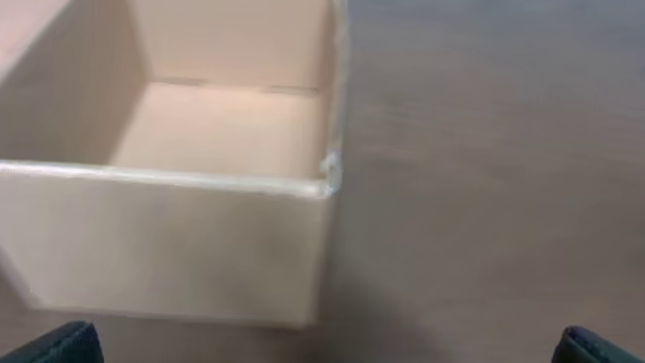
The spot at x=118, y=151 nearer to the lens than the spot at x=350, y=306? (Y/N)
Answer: N.
